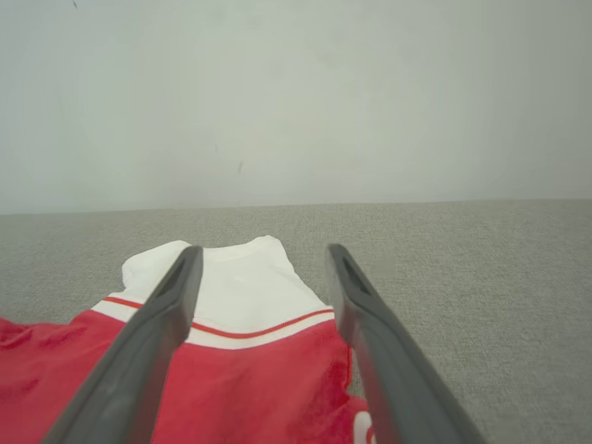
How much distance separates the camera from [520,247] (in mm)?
258

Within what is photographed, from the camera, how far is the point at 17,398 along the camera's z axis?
0.458 ft

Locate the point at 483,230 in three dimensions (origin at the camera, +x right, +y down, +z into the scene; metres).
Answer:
(0.171, 0.008, 0.288)

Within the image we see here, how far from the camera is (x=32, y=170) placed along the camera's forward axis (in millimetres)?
509

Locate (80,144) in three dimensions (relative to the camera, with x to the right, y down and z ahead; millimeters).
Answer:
(-351, -128, 483)

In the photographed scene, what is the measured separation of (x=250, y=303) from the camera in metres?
0.20

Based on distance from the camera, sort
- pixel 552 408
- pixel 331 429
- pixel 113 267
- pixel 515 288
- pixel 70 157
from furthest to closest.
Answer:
pixel 70 157 > pixel 113 267 > pixel 515 288 > pixel 552 408 > pixel 331 429

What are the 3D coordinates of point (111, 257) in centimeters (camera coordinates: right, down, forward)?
(-16.6, 3.2, 26.4)

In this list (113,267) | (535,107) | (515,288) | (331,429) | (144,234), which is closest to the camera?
(331,429)

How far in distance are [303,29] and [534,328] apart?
395 mm

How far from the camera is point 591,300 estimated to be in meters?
0.20

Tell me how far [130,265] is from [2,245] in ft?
0.64

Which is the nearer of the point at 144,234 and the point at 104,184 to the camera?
the point at 144,234

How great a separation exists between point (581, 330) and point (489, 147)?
32.5 centimetres

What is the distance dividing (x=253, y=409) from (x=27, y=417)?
0.12m

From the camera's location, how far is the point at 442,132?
0.44m

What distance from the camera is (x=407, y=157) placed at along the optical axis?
45.7 centimetres

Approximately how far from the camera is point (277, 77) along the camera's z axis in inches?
16.71

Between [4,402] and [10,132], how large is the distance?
53.4 cm

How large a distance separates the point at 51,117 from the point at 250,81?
1.076 ft

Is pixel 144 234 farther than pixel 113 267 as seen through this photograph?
Yes

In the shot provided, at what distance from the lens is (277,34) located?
403 millimetres

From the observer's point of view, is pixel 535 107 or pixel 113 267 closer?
pixel 113 267
